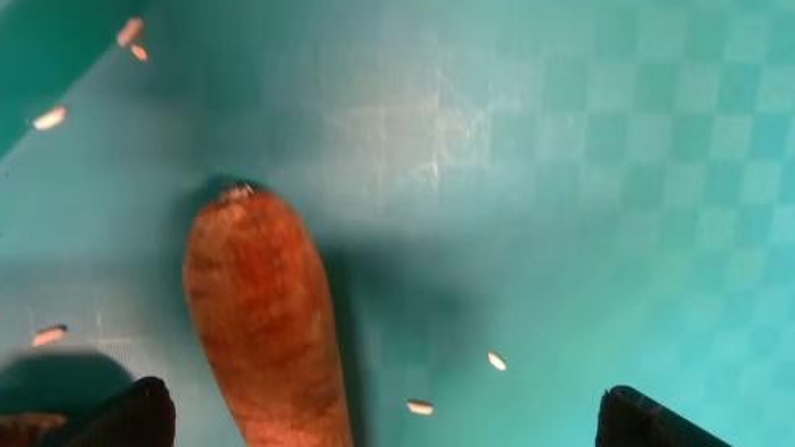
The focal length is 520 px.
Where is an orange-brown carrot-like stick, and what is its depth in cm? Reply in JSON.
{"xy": [256, 289], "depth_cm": 9.5}
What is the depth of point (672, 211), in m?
0.14
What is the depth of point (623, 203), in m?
0.14
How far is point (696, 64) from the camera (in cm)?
13.2
